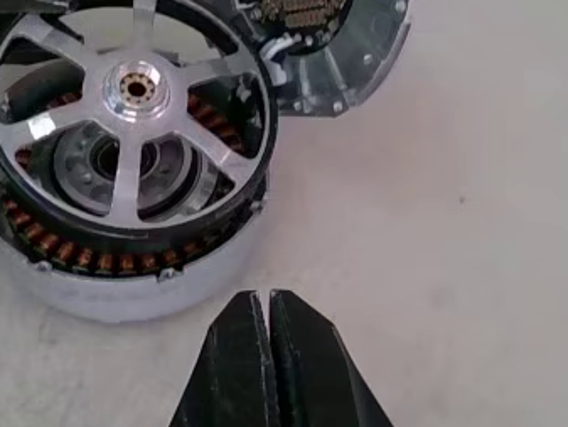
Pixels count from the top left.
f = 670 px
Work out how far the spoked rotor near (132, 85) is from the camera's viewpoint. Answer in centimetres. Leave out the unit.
19.2
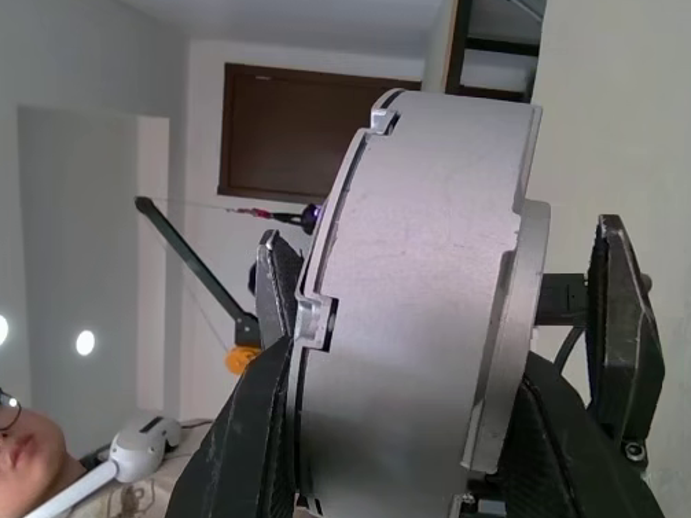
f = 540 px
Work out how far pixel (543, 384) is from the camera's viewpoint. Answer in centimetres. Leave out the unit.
8.0
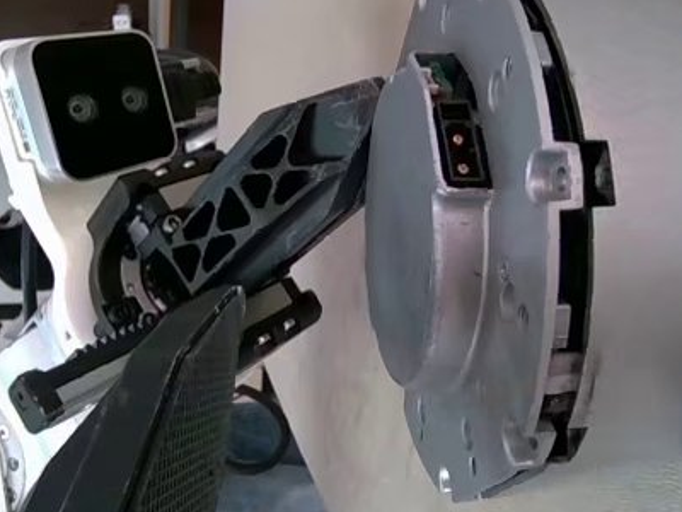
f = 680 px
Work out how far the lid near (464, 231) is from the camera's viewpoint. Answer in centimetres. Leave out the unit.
8.1
